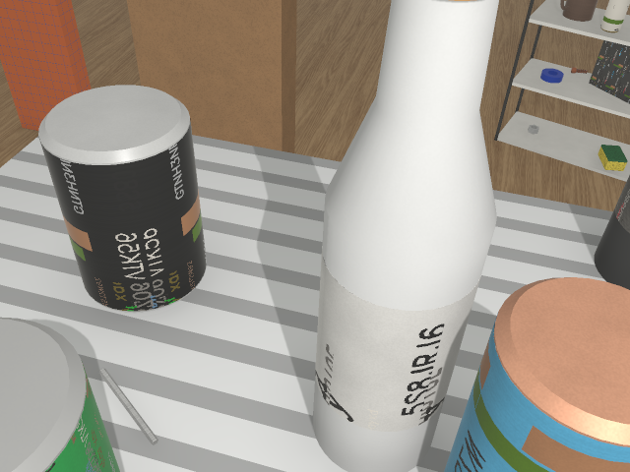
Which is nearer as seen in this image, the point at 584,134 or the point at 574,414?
the point at 574,414

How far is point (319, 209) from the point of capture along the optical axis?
433 millimetres

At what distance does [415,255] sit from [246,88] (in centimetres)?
157.7

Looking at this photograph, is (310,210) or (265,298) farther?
(310,210)

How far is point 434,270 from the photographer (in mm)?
196

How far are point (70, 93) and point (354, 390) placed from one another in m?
1.859

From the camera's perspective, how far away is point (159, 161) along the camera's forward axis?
0.969 ft

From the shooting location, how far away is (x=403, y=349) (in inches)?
8.71

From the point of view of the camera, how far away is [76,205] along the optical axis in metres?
0.303

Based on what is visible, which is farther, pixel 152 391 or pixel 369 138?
pixel 152 391

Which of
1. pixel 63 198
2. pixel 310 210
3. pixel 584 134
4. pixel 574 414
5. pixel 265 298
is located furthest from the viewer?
pixel 584 134

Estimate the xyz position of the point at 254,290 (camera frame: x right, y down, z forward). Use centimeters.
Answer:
(-3.7, 3.3, 37.1)

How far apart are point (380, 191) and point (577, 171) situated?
1929 mm

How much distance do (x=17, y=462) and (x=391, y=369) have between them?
0.415ft

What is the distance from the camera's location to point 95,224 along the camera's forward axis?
30.8cm

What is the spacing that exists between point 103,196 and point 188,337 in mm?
95

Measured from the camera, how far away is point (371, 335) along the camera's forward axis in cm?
22.0

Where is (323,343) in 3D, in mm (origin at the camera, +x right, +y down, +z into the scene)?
(3, 44, 249)

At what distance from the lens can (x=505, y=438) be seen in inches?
7.70

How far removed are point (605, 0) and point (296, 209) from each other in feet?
10.797

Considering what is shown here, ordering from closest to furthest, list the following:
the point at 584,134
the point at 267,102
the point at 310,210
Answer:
the point at 310,210, the point at 267,102, the point at 584,134

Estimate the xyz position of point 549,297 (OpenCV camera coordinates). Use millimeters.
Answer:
(79, 21, 205)

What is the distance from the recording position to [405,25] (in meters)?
0.164
